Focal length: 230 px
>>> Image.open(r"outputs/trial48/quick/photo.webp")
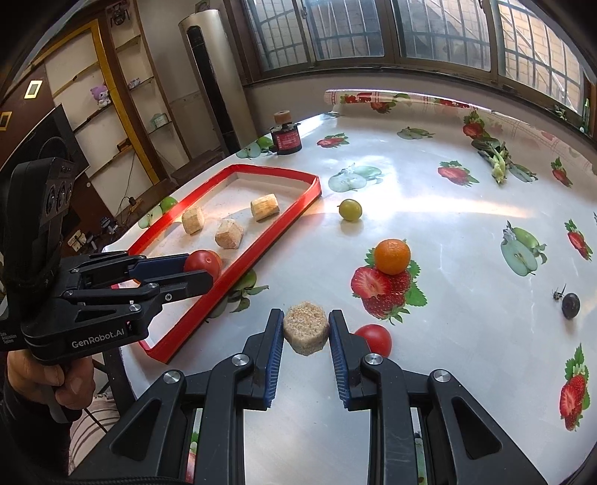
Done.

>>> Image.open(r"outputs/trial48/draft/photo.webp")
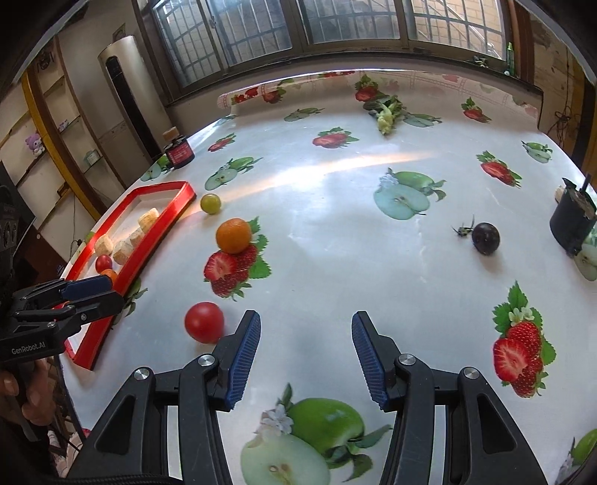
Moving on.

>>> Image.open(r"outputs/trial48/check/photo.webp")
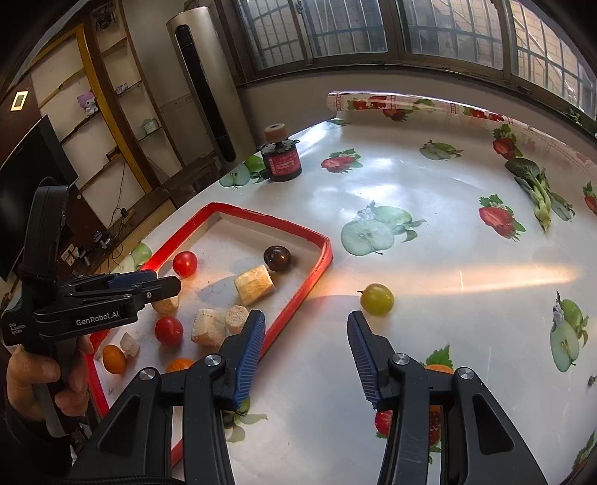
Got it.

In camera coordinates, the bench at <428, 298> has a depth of 18 cm.
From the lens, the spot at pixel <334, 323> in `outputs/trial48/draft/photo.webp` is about 16 cm away.
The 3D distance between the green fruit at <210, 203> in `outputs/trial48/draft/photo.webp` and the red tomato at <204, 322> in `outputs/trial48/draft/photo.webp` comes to 16 cm.
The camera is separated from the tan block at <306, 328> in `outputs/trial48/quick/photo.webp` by 10 cm.
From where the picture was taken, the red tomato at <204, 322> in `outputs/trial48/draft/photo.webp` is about 15 cm away.
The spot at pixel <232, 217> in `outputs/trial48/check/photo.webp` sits 30 cm from the camera.
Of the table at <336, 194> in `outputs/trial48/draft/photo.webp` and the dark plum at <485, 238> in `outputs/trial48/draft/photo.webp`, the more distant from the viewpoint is the table.
